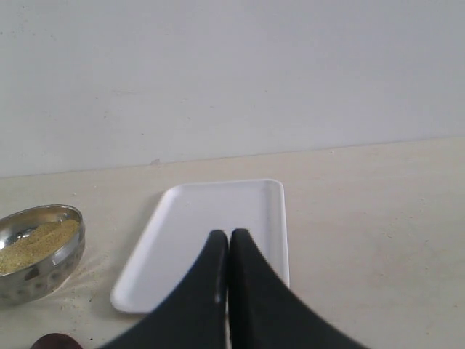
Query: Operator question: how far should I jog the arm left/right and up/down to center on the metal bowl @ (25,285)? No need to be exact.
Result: left 8 inches; down 7 inches
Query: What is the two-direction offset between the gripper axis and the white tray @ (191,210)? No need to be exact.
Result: left 2 inches; down 8 inches
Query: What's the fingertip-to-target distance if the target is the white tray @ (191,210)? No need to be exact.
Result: about 17 inches
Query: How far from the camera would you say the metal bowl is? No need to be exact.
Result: about 15 inches
